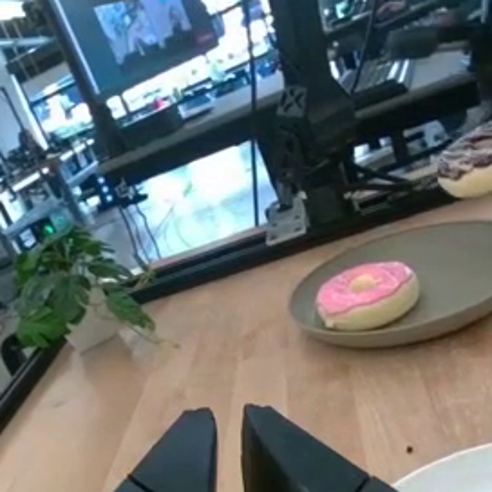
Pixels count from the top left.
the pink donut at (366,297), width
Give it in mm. 79
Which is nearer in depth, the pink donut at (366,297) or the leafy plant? pink donut
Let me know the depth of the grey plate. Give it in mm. 494
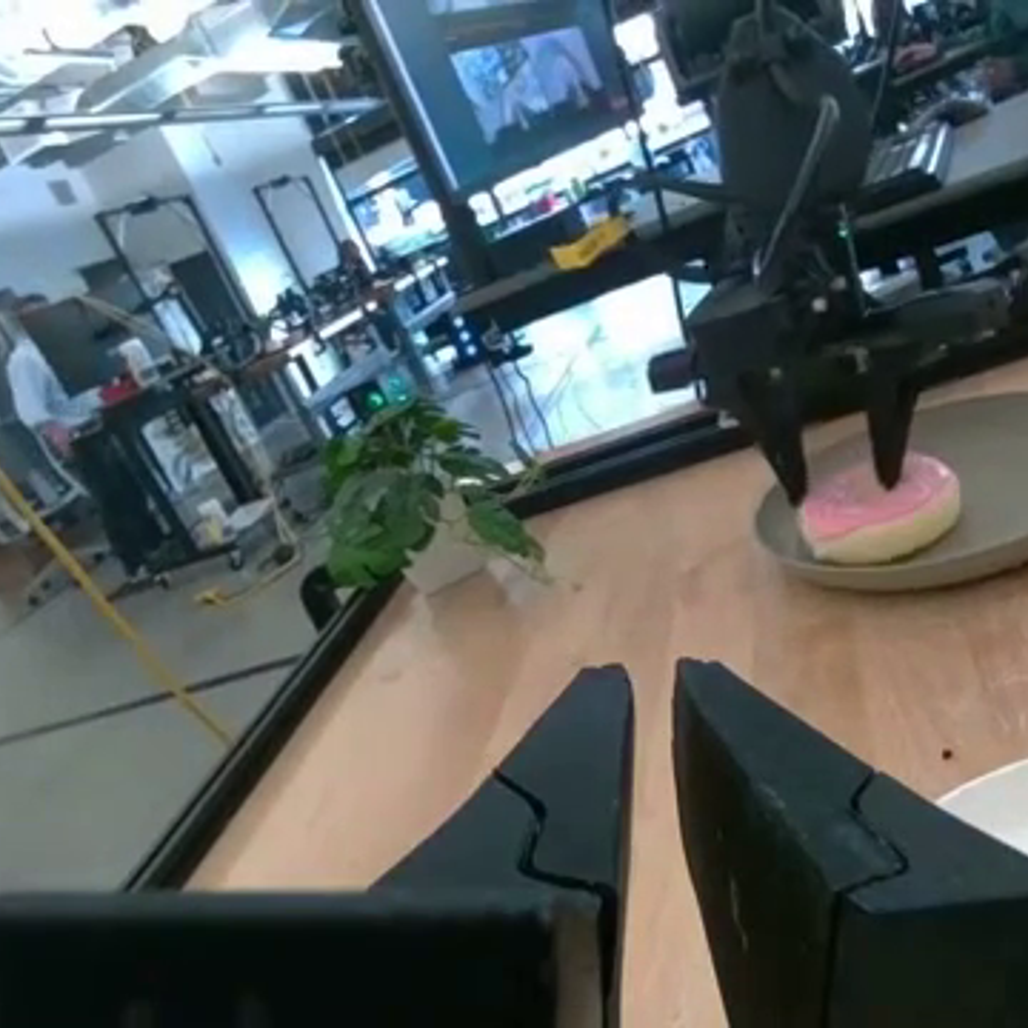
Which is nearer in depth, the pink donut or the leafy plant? pink donut
